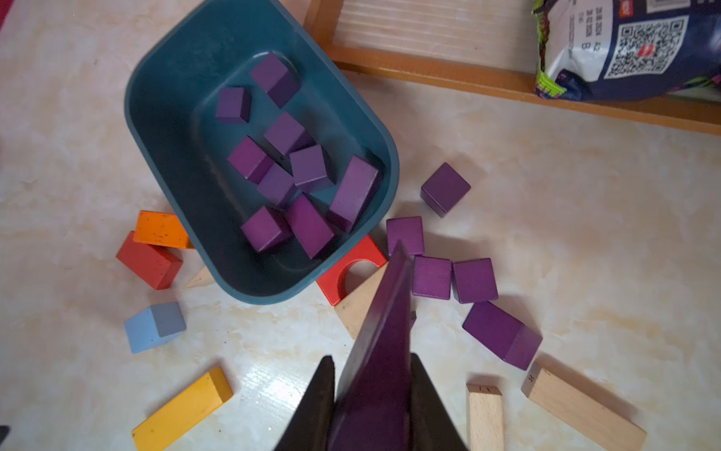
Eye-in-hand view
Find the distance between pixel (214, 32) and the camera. roughly 252 mm
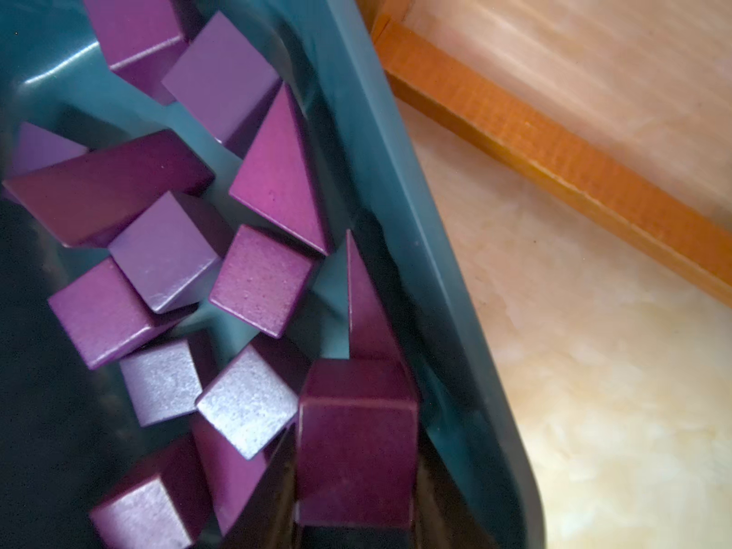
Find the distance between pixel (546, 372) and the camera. roughly 146 mm
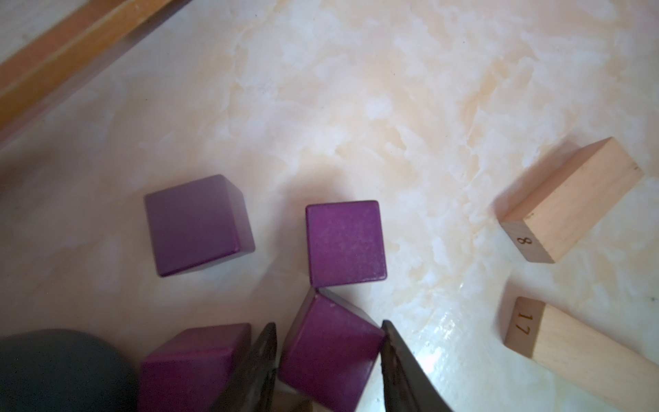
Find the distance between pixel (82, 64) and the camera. roughly 100 mm
